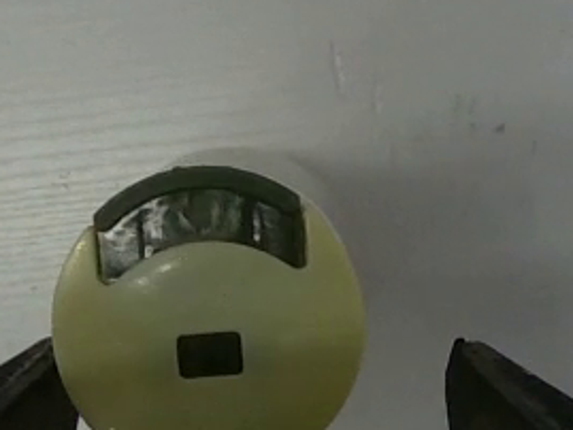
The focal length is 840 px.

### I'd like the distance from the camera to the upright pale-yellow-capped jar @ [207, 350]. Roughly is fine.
0.12 m

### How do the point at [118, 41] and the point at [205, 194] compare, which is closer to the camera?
the point at [205, 194]

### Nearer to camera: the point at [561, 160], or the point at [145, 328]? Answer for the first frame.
the point at [145, 328]

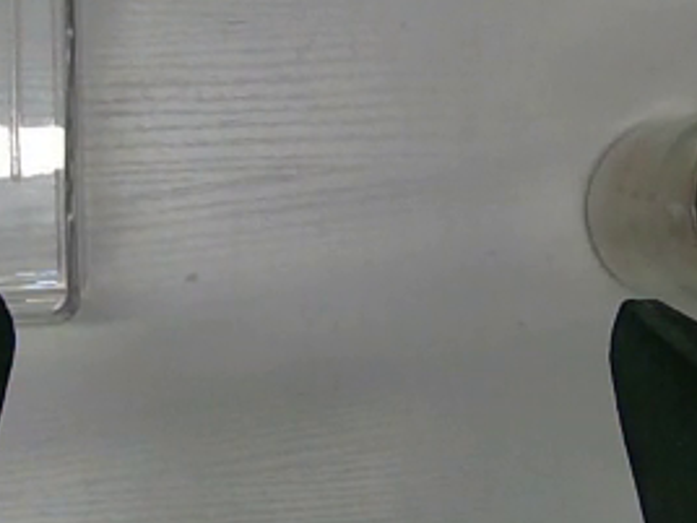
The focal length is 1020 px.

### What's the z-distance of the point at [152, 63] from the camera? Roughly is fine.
0.33 m

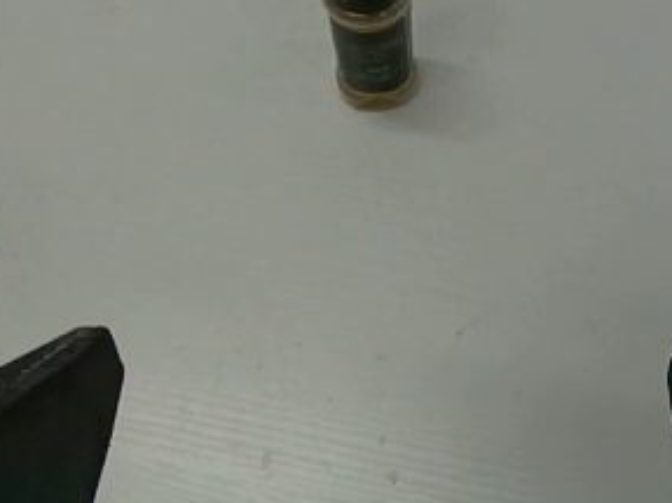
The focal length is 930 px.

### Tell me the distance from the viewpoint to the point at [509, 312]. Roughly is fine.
0.40 m

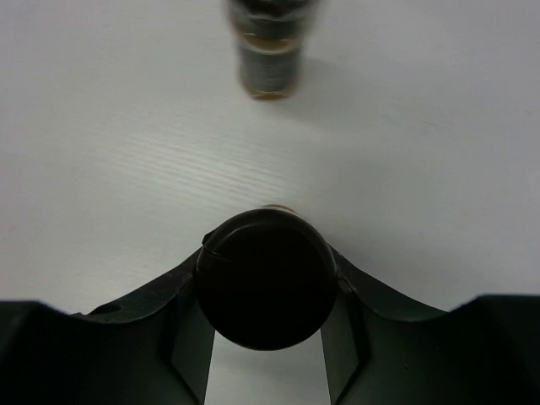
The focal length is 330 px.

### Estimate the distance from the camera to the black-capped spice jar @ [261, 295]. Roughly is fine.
0.10 m

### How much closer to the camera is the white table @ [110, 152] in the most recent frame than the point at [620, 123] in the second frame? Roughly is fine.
0.15 m

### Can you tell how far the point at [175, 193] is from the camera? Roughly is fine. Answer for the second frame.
0.33 m

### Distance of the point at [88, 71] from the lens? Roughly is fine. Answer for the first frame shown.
0.23 m

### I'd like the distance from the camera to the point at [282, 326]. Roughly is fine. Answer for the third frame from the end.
0.34 m

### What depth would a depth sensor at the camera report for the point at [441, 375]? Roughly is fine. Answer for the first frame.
0.23 m

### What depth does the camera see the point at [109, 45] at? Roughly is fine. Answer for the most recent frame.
0.21 m

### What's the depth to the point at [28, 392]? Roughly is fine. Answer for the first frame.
0.12 m

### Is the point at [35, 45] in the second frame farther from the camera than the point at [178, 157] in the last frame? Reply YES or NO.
YES

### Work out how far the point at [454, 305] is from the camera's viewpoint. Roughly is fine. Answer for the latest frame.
0.21 m

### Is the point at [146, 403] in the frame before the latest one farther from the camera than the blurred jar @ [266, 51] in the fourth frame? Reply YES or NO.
YES

